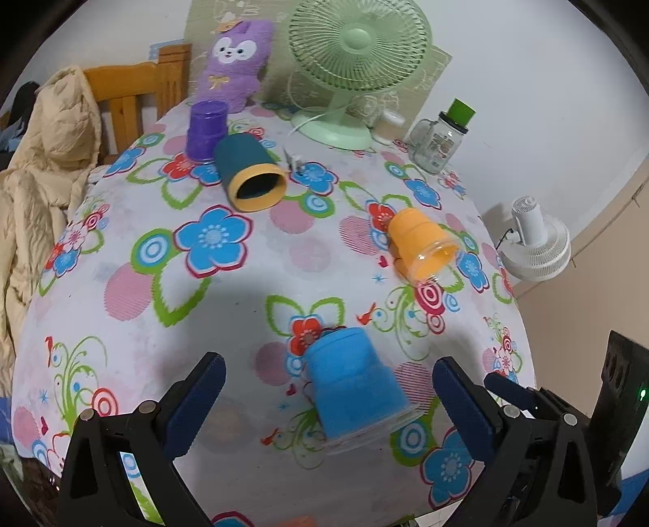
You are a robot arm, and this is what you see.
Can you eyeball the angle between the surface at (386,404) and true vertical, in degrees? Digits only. 59
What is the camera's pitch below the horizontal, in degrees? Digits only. 51
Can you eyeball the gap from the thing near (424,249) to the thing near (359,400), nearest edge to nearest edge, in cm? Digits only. 11.6
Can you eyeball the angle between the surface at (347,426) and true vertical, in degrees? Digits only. 40
